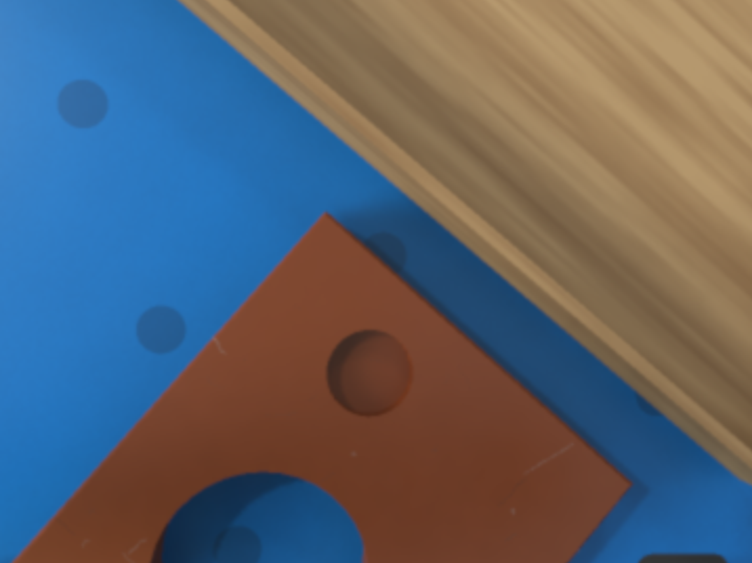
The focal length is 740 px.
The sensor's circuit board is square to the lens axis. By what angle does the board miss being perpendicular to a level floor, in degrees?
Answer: 85 degrees
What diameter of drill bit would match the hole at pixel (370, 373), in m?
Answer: 0.013 m
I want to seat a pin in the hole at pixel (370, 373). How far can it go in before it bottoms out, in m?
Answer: 0.003 m
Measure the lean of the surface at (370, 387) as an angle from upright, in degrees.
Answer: 90 degrees
